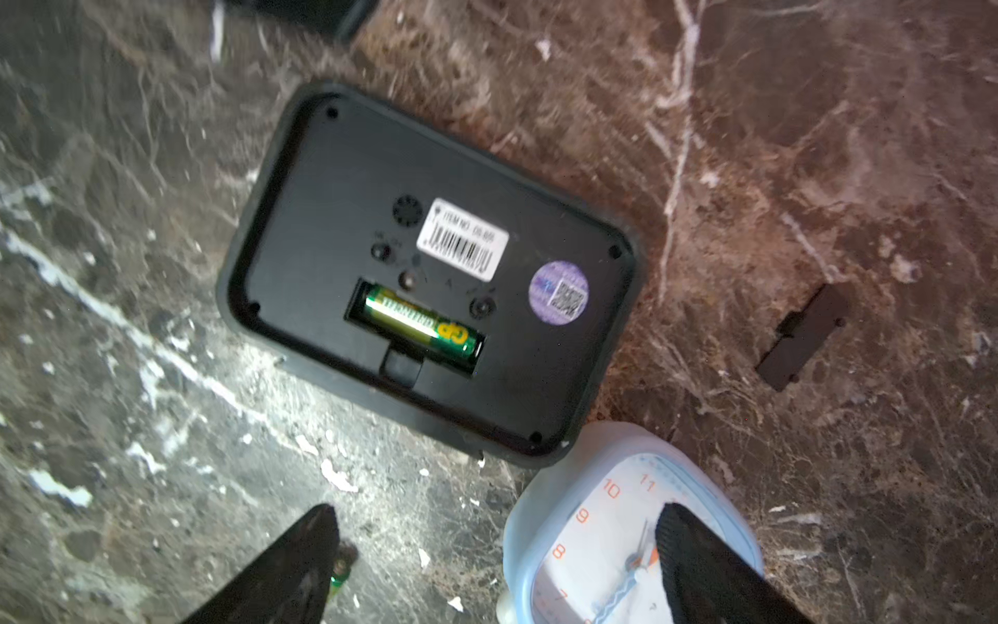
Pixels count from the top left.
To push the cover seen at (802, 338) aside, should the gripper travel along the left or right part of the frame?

right

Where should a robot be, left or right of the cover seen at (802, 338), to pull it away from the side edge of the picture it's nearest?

left

